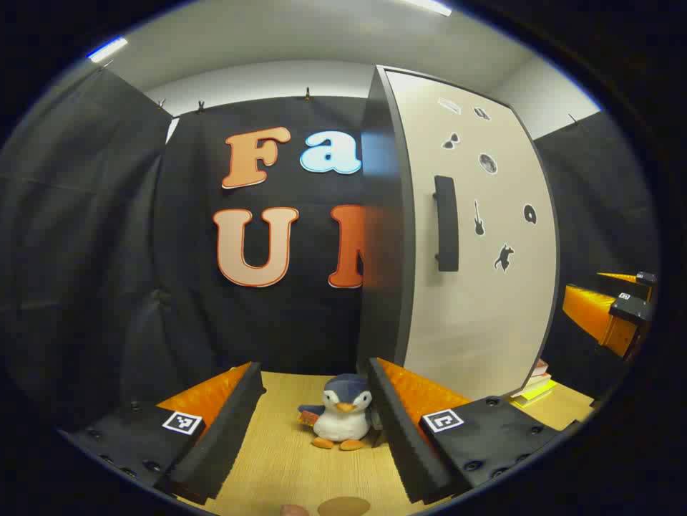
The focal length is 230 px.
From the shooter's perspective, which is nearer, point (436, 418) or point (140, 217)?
point (436, 418)

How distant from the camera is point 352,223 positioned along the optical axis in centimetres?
73.9

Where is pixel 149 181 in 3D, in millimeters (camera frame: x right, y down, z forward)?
(-769, -366, 632)

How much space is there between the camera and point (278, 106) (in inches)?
30.89

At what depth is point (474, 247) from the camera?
293 millimetres

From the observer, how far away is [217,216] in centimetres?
72.6

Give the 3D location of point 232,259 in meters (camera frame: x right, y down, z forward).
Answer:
(-0.381, 0.006, 0.726)

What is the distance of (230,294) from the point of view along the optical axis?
0.730 meters

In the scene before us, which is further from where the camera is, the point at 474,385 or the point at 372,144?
the point at 372,144

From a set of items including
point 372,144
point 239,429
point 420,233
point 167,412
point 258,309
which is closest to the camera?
point 167,412

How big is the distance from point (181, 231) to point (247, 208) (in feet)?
0.946

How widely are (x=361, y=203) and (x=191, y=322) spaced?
0.813m

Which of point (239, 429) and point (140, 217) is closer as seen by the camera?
point (239, 429)

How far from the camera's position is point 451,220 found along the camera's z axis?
0.849ft

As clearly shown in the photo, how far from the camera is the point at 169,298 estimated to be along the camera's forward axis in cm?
66.4

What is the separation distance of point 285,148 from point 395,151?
614 mm

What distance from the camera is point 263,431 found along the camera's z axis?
1.229 ft

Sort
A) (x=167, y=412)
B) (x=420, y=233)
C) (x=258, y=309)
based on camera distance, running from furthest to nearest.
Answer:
(x=258, y=309) → (x=420, y=233) → (x=167, y=412)

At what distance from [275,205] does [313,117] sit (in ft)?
1.605

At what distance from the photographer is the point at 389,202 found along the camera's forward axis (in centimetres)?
38.6

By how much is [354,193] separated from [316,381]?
75.3cm

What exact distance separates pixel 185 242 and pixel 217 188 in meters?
0.264

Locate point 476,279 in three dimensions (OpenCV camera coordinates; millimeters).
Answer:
(197, 33, 294)
